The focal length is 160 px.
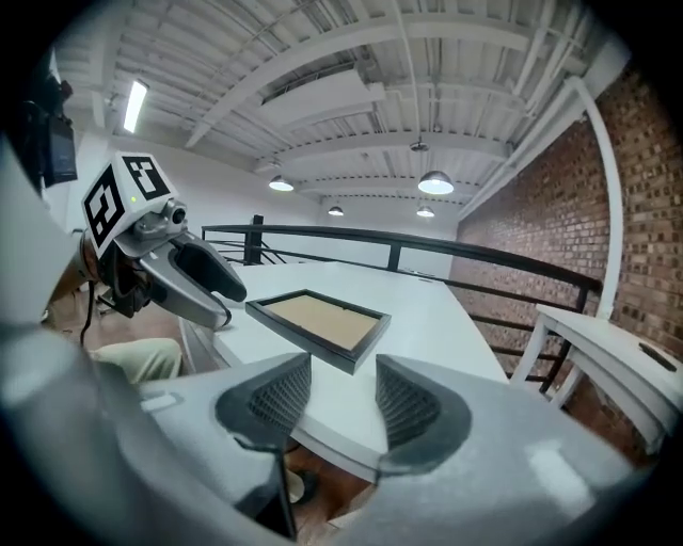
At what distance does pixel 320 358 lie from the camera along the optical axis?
12.8cm

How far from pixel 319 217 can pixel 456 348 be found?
23.237 ft

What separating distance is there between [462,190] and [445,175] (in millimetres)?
2733

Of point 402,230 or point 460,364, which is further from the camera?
point 402,230

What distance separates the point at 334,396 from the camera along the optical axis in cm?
9.4

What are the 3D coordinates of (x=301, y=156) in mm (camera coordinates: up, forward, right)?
(2561, 3007, -946)

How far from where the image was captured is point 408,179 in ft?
13.176

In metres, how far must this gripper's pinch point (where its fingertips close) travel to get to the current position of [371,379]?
0.042

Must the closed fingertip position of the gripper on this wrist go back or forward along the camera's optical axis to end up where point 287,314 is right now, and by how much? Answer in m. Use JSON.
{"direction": "forward", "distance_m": 0.072}

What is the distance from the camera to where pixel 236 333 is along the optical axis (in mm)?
140

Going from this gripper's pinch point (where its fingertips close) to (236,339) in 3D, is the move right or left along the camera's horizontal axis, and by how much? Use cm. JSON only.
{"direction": "left", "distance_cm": 9.6}

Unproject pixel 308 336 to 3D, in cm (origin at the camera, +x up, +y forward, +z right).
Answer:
(-5.8, 14.0, -3.3)

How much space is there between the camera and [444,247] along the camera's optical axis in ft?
2.696

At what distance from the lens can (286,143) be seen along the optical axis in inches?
112.96

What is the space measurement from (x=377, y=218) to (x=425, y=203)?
1875mm

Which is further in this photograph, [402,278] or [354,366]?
[402,278]

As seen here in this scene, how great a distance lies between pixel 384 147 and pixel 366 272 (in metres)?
2.861

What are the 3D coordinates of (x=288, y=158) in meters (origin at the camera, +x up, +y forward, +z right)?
(2.651, 3.142, -1.292)

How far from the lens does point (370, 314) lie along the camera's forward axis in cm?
20.8

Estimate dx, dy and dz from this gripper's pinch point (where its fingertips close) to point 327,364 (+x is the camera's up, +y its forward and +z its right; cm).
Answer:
(-2.3, 1.7, -0.8)

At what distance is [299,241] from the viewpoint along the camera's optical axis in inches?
214.74

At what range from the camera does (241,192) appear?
140.86 inches

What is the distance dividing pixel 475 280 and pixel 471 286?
9.872ft

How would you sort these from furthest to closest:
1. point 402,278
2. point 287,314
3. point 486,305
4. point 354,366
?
point 486,305 > point 402,278 > point 287,314 > point 354,366

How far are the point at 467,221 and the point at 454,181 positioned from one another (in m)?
1.269

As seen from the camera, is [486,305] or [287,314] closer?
[287,314]

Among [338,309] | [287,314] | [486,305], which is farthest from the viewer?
[486,305]
